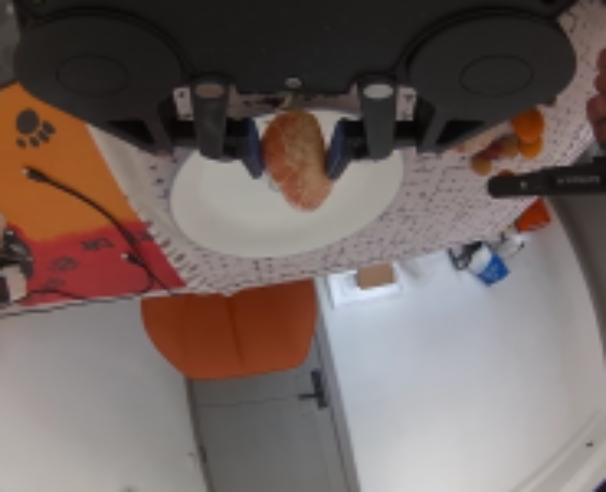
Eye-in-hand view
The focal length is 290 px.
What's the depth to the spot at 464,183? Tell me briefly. Roughly 0.3 metres from the viewpoint.
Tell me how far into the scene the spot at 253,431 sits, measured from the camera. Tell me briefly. Close to 1.4 metres.
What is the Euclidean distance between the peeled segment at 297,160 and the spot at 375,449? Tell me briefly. Looks like 1.8 metres.
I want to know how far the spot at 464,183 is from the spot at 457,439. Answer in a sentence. It comes to 1.9 metres.
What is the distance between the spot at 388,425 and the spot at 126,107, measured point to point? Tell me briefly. About 1.9 metres apart.
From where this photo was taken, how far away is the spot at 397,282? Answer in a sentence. It's roughly 1.8 metres from the lens.
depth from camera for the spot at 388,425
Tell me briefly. About 1.4 metres from the camera.
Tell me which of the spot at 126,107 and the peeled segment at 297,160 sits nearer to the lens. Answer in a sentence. That's the spot at 126,107.
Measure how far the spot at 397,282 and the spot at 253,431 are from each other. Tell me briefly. About 1.3 metres apart.
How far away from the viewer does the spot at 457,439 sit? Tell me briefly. 1.4 metres.
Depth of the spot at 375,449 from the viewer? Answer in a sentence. It's 1.4 metres away.
